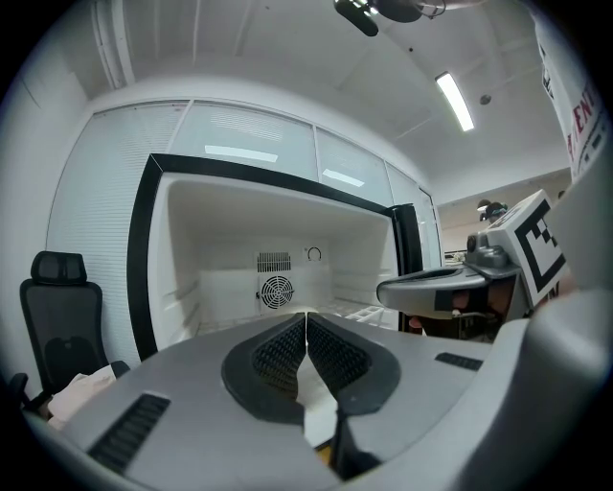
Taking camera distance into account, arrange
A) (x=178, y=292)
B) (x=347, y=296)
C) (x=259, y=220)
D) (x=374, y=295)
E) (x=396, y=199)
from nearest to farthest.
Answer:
(x=178, y=292)
(x=259, y=220)
(x=374, y=295)
(x=347, y=296)
(x=396, y=199)

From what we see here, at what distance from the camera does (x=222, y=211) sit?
16.4 cm

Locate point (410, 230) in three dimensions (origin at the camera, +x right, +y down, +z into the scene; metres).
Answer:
(0.211, -0.026, 0.255)

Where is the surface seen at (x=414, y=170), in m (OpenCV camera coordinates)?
(1.951, -1.323, 2.090)

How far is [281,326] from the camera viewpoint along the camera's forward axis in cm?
8.3

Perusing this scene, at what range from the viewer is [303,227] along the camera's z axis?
0.289m

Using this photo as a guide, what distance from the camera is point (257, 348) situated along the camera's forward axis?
59 mm

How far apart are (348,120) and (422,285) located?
2094 millimetres

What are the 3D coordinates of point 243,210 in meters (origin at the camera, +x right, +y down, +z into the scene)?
(-0.080, -0.042, 0.175)

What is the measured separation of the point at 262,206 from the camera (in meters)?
0.171

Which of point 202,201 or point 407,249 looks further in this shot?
point 407,249

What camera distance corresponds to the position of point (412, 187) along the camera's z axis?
1.967 meters

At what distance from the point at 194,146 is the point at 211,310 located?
100.3cm

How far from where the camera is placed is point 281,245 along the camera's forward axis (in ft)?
1.167

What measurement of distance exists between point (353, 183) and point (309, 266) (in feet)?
3.725

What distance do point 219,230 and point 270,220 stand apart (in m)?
0.105

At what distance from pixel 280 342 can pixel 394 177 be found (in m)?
2.212

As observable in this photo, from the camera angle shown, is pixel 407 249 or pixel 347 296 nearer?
pixel 407 249

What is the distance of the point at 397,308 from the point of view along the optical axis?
0.377 feet

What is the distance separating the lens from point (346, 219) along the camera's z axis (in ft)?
0.819

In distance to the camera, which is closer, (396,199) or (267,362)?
(267,362)

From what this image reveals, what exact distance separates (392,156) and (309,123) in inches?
54.95

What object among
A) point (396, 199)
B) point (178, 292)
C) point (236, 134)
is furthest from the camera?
point (396, 199)
